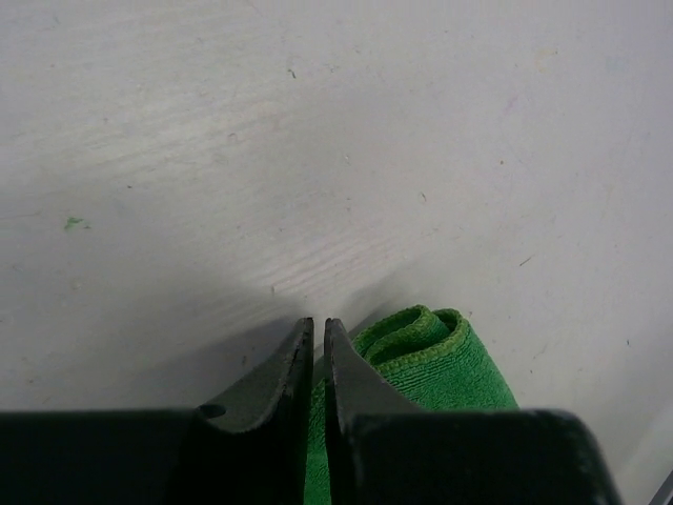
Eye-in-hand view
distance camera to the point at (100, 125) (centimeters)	11.7
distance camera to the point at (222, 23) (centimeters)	13.2
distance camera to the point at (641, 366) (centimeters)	31.2
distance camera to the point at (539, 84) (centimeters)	21.6
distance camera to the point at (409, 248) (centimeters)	18.2
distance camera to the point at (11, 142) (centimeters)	10.8
